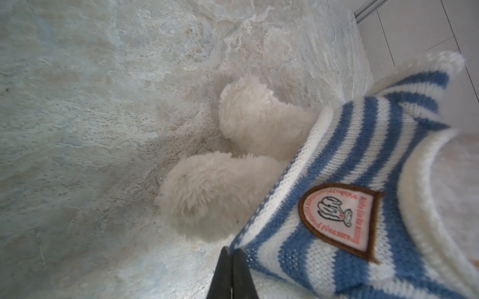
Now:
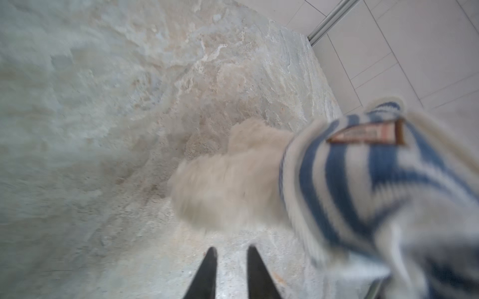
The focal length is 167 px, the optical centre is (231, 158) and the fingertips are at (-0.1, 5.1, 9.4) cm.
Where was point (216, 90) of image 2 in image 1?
[262, 54]
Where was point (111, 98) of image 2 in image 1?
[166, 43]
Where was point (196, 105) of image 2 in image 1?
[244, 65]
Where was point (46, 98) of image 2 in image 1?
[109, 32]
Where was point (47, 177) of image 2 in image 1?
[111, 110]
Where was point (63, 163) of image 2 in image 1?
[124, 100]
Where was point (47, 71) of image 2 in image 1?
[109, 4]
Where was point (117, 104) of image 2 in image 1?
[172, 50]
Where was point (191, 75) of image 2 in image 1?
[240, 34]
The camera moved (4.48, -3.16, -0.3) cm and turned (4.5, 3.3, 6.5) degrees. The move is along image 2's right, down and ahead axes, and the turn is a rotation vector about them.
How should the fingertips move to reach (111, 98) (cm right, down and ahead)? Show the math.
Match in image 1: (166, 43)
Lens distortion: small
Corrected for the turn = (166, 43) rotated by (-4.5, -3.3, -6.5) degrees = (146, 67)
Parallax in x = 146 - 111 = 35 px
Pixels from centre = 146 - 231 = -85 px
Depth = (focal length * move right - pixels from centre * move ahead) / parallax = (167 * 4.48 - (-85) * (-0.3)) / 35 = (748.16 - 25.5) / 35 = 722.66 / 35 = 20.6 cm
Right of the camera: about -14.8 cm
Down from the camera: about -7.1 cm
Offset = (right, down, depth) - fingertips = (-14.8, -7.1, 20.6) - (-0.1, 5.1, 9.4) = (-14.7, -12.2, 11.2) cm
Between the fingers? no
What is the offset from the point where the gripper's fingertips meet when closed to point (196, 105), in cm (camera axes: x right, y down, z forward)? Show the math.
Match in image 1: (244, 65)
Lens distortion: small
Corrected for the turn = (244, 65) rotated by (-4.5, -3.3, -6.5) degrees = (225, 81)
Parallax in x = 225 - 196 = 29 px
Pixels from centre = 225 - 231 = -6 px
Depth = (focal length * move right - pixels from centre * move ahead) / parallax = (167 * 4.48 - (-6) * (-0.3)) / 29 = (748.16 - 1.8) / 29 = 746.36 / 29 = 25.7 cm
Right of the camera: about -5.3 cm
Down from the camera: about -7.8 cm
Offset = (right, down, depth) - fingertips = (-5.3, -7.8, 25.7) - (-0.1, 5.1, 9.4) = (-5.2, -12.9, 16.3) cm
Between the fingers? no
